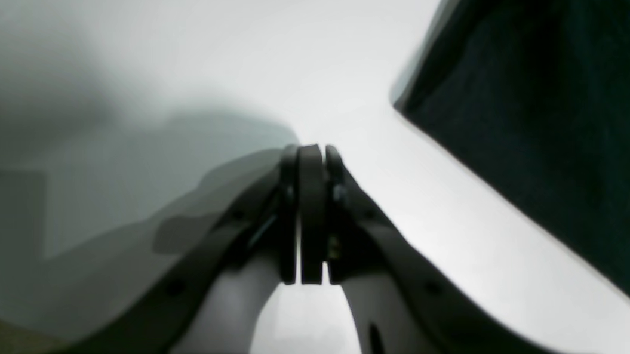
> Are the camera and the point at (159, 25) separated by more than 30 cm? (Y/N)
N.
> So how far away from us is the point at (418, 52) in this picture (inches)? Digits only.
5.6
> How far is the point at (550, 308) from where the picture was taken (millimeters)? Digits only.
173
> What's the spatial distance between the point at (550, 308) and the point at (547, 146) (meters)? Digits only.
0.085
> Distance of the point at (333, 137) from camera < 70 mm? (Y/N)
N.
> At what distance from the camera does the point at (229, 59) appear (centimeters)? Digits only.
12.0
